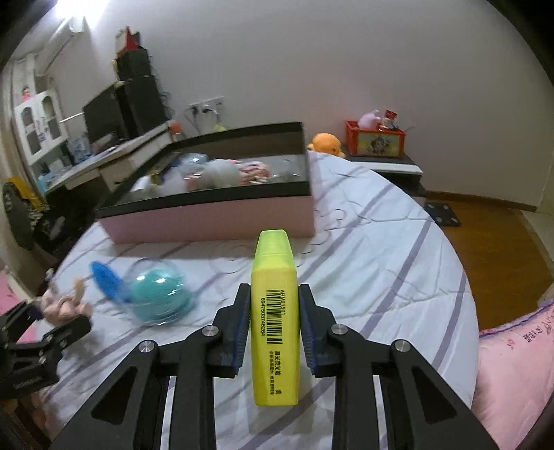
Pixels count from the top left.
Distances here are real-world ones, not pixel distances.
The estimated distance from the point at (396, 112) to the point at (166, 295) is one thousand four hundred sixty-one millimetres.
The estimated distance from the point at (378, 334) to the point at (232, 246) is one hundred fifty-two millimetres.
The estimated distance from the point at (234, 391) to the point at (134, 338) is one hundred one millimetres.
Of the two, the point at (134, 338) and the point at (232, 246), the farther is the point at (232, 246).
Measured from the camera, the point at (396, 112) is nine hundred ninety-seven millimetres away.
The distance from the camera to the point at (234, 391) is one hundred eight millimetres.
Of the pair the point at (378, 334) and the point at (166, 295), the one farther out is the point at (166, 295).
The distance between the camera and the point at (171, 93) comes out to one thousand seventy-three millimetres.
